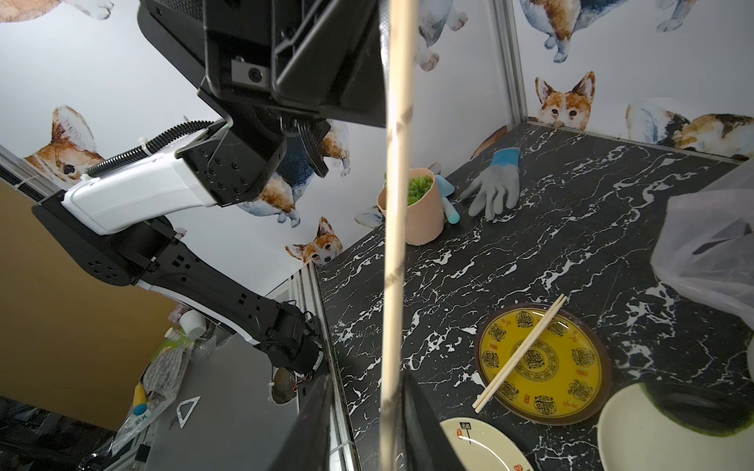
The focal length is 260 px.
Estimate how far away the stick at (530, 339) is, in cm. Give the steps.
Physical span ≈ 19.4 cm
Endpoints: (475, 410), (564, 296)
Apparent span = sqrt((564 - 475)^2 + (410 - 296)^2) = 145 px
Distance = focal length * physical span / apparent span = 260 * 19.4 / 145 = 34.8 cm
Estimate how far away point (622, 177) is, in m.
0.472
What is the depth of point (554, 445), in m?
0.300
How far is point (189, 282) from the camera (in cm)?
38.0
